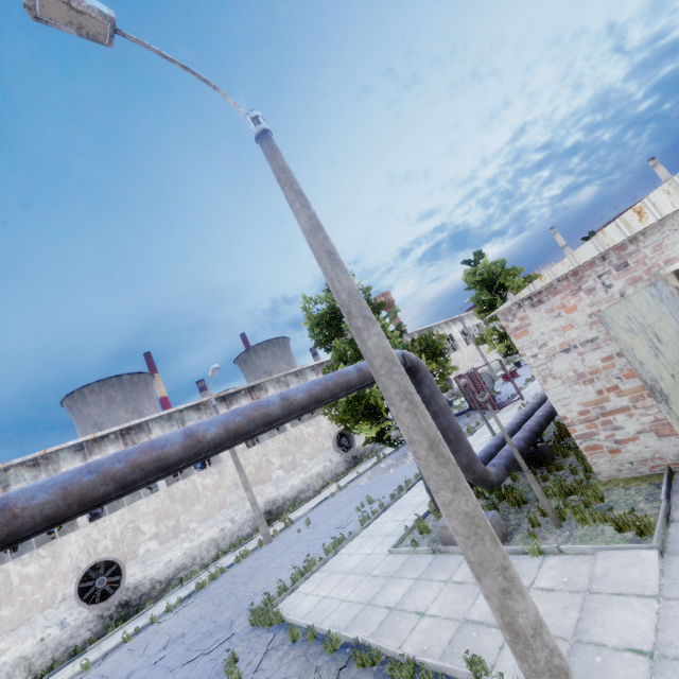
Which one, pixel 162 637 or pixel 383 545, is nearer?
pixel 383 545

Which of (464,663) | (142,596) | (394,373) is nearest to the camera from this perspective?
(394,373)

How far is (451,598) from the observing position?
7.16 metres

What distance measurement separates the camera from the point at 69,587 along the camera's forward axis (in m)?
17.2

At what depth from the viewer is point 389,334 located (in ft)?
37.9

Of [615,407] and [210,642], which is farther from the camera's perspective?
[210,642]

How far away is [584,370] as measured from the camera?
27.8 ft

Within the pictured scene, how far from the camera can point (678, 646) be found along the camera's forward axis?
4234 millimetres

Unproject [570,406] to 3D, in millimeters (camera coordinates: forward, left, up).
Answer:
(8859, -6022, -1758)

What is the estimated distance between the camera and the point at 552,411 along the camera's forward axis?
12805mm

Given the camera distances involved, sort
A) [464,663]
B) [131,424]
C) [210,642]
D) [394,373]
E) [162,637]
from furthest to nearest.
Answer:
1. [131,424]
2. [162,637]
3. [210,642]
4. [464,663]
5. [394,373]

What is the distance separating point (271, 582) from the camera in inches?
517

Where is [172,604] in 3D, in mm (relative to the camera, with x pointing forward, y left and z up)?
(16922, 8329, -13194)

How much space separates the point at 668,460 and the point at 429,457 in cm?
756

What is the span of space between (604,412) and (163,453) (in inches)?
383

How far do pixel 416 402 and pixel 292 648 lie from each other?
8.19 meters

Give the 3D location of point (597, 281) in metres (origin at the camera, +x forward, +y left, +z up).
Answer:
(7.93, -6.03, 1.35)

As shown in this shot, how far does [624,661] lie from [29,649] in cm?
2358

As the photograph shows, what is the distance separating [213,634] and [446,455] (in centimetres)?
1227

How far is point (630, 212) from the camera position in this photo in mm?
7102

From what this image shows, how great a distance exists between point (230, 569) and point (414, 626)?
14.6 meters

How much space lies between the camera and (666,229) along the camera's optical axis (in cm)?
695

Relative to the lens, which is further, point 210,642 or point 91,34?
point 210,642
